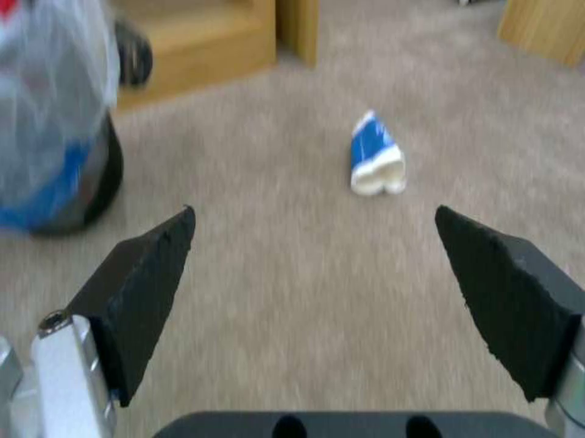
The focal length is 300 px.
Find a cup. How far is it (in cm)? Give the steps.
Pixel: (374, 155)
Endpoints: (350, 153), (403, 153)
Size in pixels = 403 - 350 = 53 px
Actual size ≈ 9.9 cm
Depth = focal length * actual size / size in pixels = 300 * 9.9 / 53 = 56.0 cm
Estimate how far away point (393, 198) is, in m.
0.570
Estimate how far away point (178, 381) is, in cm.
38.1
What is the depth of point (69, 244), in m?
0.493
